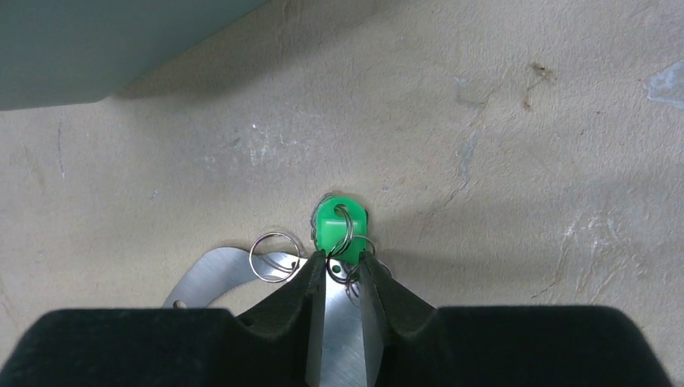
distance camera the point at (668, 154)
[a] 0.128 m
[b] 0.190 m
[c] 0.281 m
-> a
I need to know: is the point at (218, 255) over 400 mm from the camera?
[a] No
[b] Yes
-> a
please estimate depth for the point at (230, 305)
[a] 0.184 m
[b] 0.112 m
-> a
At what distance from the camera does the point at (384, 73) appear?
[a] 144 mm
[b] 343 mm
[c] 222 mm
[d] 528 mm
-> a
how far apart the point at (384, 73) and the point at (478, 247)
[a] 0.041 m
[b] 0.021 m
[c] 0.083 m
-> c
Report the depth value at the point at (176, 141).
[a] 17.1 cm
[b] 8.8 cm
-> a
